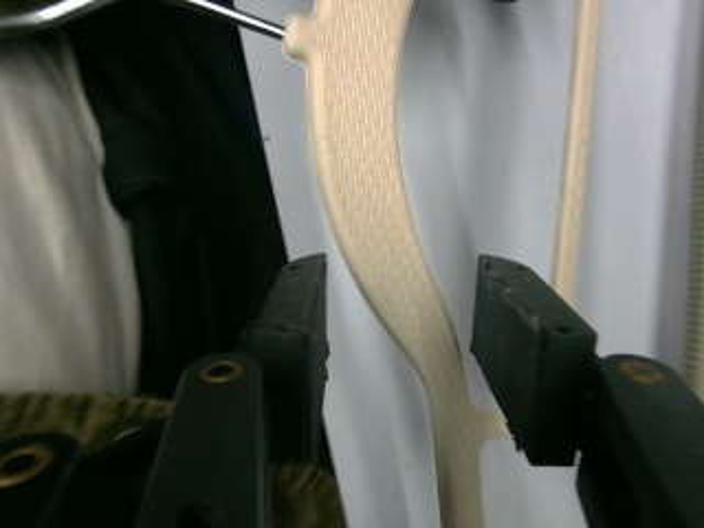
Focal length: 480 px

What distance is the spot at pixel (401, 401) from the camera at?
Approximately 14.9 cm
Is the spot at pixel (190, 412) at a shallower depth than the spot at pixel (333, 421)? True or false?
True
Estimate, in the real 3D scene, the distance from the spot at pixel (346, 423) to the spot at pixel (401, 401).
Approximately 1.9 cm
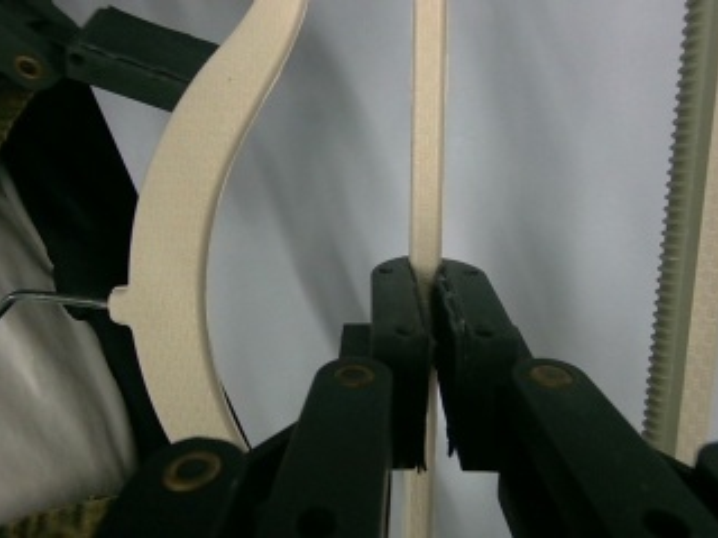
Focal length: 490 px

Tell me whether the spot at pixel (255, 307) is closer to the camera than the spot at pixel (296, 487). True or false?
False
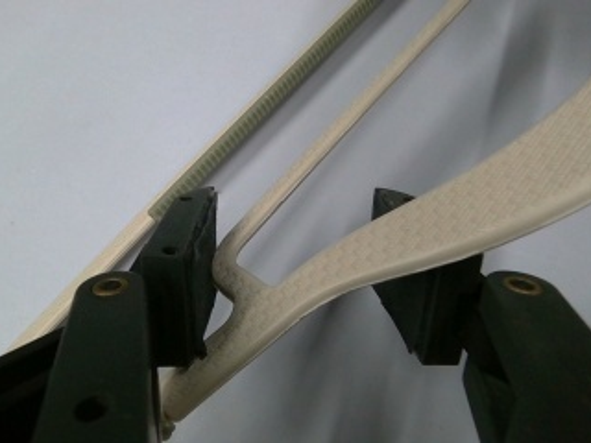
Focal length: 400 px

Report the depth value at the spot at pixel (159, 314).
Approximately 7.5 cm
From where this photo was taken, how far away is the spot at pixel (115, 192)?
Approximately 15.4 cm
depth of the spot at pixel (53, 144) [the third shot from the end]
Approximately 18.4 cm
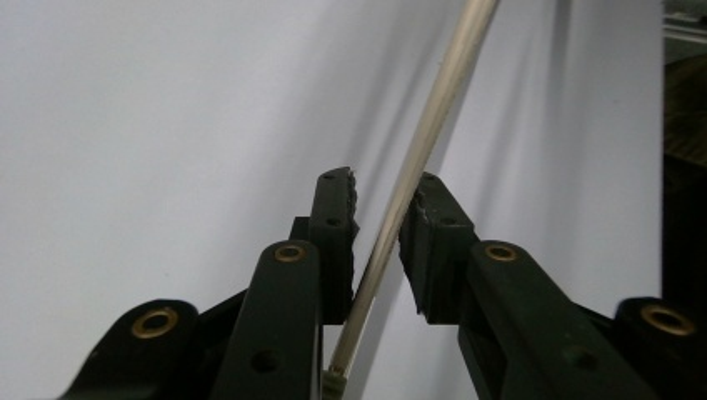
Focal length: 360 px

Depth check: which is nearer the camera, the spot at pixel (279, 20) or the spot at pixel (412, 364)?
The spot at pixel (412, 364)
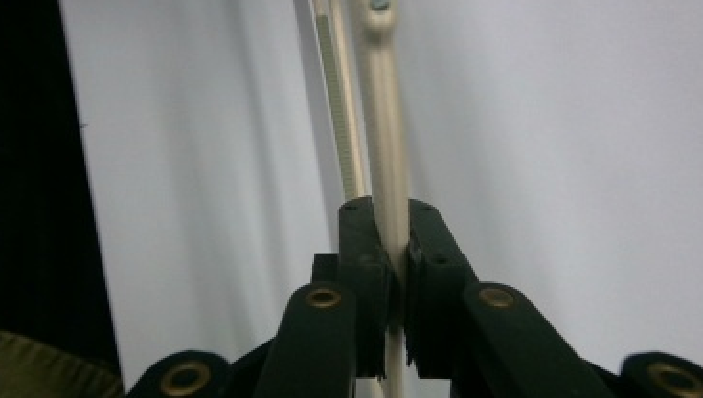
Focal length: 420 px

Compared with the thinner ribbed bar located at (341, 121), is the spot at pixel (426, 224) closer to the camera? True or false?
True
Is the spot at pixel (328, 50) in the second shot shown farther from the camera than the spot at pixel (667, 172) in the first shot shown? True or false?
True
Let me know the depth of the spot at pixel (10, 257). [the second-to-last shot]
Approximately 18.9 cm
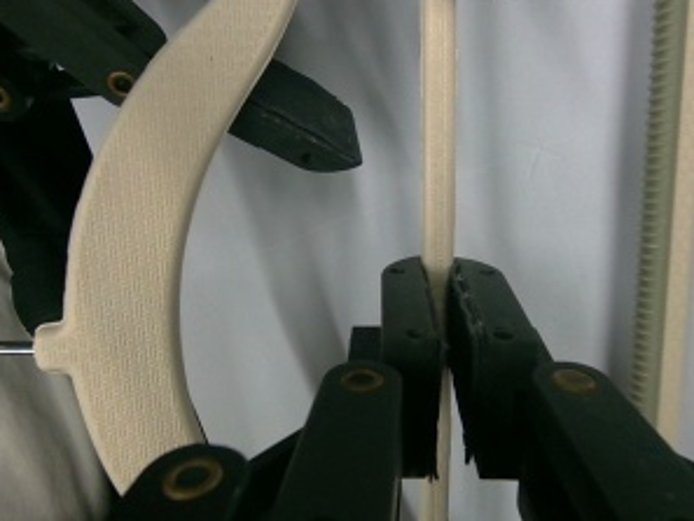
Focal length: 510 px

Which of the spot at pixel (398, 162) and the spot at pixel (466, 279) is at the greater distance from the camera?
The spot at pixel (398, 162)
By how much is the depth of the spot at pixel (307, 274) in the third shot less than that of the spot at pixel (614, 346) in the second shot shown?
8.1 cm
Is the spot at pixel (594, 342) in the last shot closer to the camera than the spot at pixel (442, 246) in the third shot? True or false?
False
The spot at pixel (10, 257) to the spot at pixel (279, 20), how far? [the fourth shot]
Approximately 20.6 cm
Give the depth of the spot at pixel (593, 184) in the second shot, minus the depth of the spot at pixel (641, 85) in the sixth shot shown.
4.1 cm
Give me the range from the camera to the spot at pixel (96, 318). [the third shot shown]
Approximately 6.2 cm
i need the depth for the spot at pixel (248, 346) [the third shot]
Approximately 7.6 cm
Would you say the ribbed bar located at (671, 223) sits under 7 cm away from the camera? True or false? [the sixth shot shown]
False
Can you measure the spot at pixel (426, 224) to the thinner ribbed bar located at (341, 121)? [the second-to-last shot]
Approximately 11.8 cm
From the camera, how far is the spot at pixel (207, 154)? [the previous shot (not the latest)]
Approximately 19.8 cm
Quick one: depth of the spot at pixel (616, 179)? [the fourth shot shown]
Approximately 18.5 cm
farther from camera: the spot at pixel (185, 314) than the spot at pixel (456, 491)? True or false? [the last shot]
True
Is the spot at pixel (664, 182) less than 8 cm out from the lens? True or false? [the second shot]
False
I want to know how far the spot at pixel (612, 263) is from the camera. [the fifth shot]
Approximately 21.1 cm
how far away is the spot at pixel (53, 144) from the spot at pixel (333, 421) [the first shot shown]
Approximately 14.8 cm
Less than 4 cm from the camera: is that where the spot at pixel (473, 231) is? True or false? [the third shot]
False
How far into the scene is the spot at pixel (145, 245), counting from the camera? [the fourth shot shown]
Approximately 18.7 cm
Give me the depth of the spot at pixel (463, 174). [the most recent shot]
Approximately 12.5 cm
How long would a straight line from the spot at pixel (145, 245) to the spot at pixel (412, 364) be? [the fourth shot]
Approximately 14.5 cm
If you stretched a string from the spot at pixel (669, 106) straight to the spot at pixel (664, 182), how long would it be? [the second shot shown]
Approximately 2.3 cm
